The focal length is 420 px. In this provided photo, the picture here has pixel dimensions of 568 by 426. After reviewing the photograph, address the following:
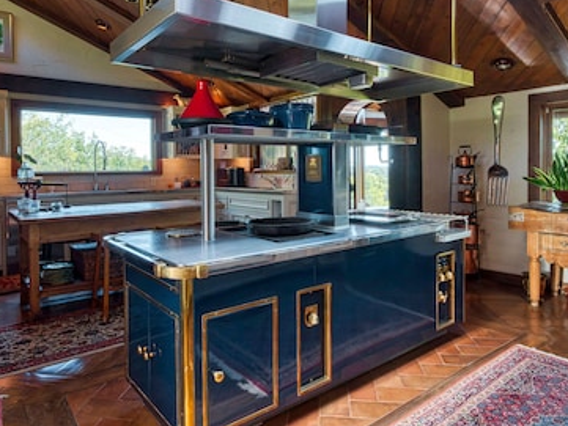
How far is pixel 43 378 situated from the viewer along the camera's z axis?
2548mm

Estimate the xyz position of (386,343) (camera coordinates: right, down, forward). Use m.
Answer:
(0.61, 0.77, 2.63)

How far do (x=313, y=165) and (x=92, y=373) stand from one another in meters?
1.88

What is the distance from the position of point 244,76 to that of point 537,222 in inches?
118

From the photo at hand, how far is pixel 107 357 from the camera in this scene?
2820 mm

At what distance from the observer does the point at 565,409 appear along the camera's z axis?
228 cm

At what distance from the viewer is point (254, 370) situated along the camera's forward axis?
6.44 feet

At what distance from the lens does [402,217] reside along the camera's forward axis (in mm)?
3054

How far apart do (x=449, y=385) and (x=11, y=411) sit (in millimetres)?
2365

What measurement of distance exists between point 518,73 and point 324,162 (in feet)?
8.89

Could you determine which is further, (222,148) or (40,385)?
(222,148)

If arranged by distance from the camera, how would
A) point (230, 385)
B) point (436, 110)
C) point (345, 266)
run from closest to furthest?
point (230, 385)
point (345, 266)
point (436, 110)

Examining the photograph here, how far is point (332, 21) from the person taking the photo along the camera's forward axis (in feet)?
7.39

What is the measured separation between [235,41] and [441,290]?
2241 millimetres

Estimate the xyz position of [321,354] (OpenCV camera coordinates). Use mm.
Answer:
(190, 721, 2249)

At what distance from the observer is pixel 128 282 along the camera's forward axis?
88.7 inches

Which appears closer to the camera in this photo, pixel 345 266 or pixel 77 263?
pixel 345 266

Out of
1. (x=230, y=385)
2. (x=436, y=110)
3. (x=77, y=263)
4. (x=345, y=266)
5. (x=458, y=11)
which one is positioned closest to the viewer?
(x=230, y=385)

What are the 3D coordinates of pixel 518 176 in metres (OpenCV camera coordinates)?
(2.50, -0.41, 4.53)

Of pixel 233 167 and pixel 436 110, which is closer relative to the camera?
pixel 436 110

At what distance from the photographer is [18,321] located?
11.4 ft

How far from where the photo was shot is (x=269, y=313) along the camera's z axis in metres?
1.97

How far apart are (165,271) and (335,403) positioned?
1.29m
